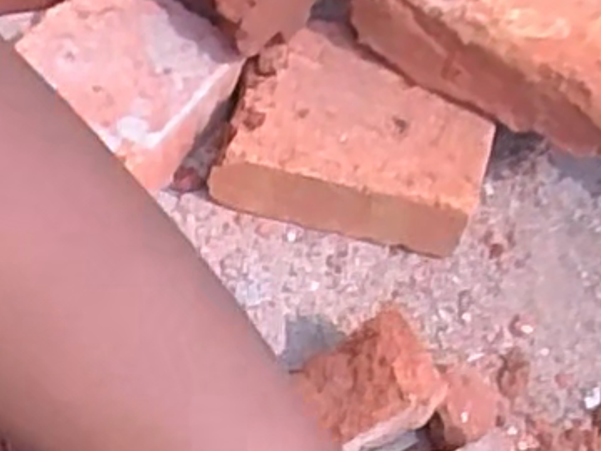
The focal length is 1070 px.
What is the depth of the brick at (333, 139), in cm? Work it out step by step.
Opposite edges: (235, 105), (479, 197)
Physical size ≈ 14.5 cm
Apparent size = sqrt((479 - 235)^2 + (197 - 105)^2) = 261 px
Depth = focal length * physical size / apparent size = 1070 * 14.5 / 261 = 59.4 cm
